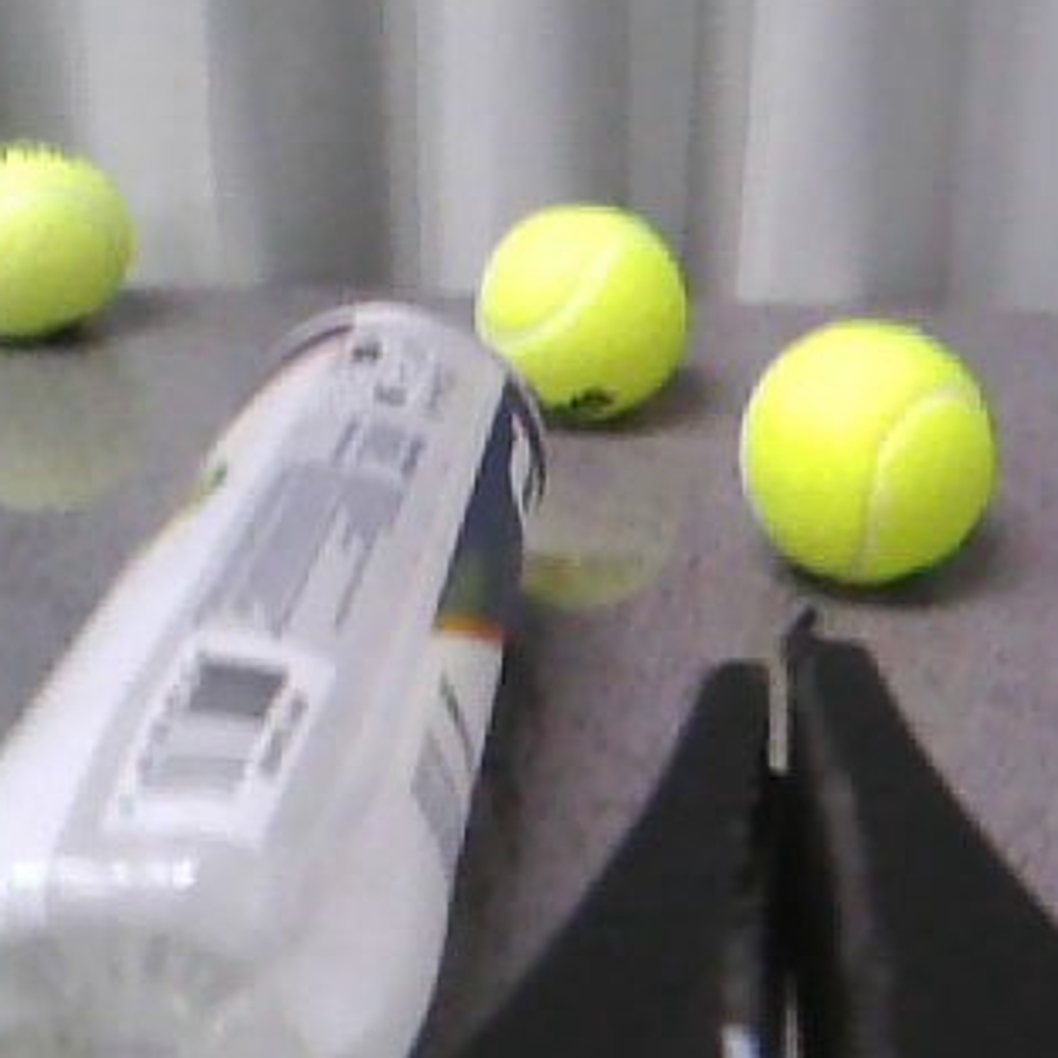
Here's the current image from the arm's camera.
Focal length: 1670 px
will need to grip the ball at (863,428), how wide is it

6.6 centimeters

